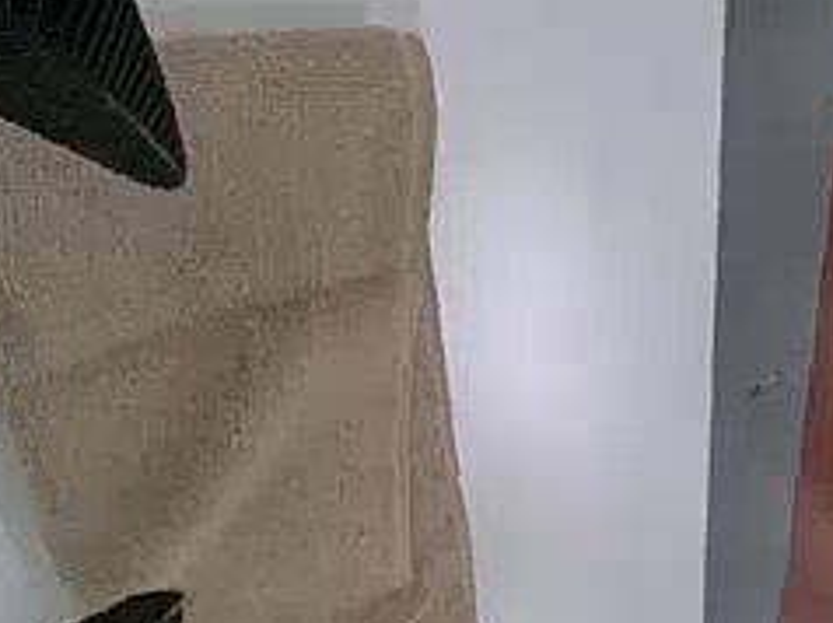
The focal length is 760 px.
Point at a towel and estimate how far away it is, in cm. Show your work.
Position in the image: (204, 313)
Edge pixels: (14, 434), (428, 305)
Size in the image = √((428 - 14)² + (434 - 305)²) = 434 px
Real size ≈ 16.6 cm
Depth = focal length × real size / size in the image = 760 × 16.6 / 434 = 29.1 cm
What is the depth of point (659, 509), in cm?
56.1
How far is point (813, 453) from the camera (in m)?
2.56
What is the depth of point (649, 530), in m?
0.56
